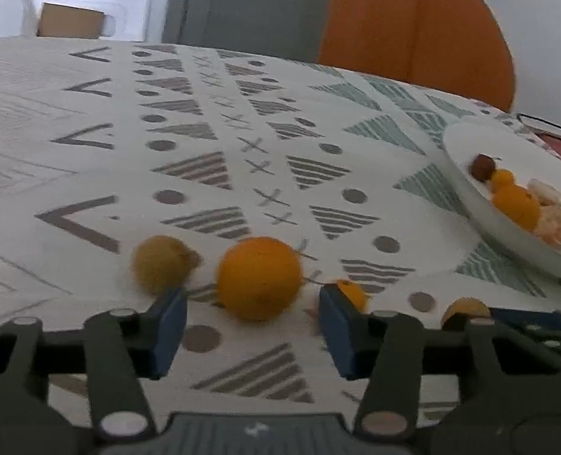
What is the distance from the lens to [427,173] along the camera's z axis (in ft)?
1.17

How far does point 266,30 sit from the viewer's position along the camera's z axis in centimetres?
161.3

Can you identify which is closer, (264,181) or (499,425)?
(499,425)

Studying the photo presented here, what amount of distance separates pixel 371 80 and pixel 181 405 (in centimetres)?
46.9

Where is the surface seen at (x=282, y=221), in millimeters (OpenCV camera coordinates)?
(1, -4, 264)

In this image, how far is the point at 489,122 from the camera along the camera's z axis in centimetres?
53.0

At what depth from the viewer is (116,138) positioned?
0.28 meters

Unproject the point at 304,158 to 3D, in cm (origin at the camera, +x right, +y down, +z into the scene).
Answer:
(1.7, -4.9, 31.6)

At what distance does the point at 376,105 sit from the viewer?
1.456ft

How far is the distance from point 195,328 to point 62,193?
109 mm

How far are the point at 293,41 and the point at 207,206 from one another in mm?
1600

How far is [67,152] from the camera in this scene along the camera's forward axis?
25.4cm

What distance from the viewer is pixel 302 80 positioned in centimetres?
45.5

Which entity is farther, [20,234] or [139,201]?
[139,201]

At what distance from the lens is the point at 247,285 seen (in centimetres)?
18.6

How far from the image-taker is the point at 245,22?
1.57m

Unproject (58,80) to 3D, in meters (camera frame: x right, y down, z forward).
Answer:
(-0.189, -0.123, 0.331)

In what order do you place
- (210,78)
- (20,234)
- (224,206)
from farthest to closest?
(210,78)
(224,206)
(20,234)

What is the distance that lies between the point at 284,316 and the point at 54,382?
10.8 centimetres

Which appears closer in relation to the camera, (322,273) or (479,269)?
(322,273)

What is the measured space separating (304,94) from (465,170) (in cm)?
17.1

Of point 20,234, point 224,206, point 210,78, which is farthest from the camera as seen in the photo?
point 210,78

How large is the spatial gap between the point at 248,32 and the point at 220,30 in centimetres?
11.2
